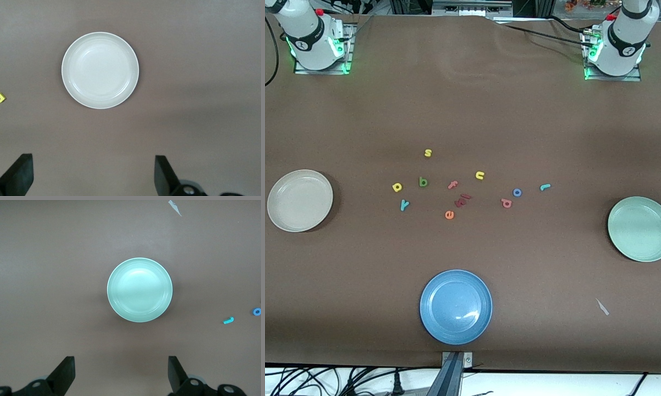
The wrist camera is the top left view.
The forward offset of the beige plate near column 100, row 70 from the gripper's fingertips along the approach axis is 0.40 m.
